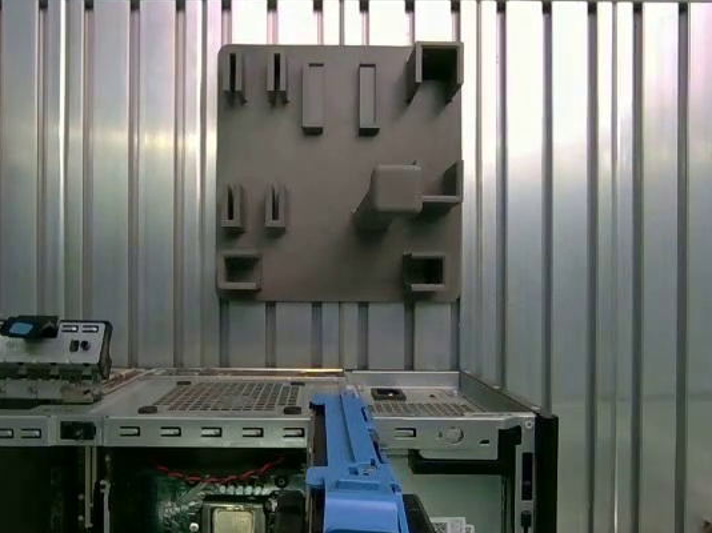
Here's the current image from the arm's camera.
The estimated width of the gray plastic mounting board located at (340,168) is 20.0 cm.
